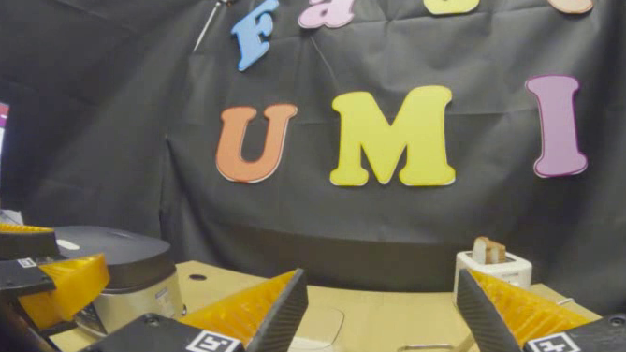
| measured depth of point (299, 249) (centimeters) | 88.4 |
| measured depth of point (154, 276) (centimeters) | 40.2 |
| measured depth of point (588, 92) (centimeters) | 52.0 |
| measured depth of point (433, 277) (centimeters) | 70.8 |
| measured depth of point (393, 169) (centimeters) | 77.5 |
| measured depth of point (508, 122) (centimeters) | 63.4 |
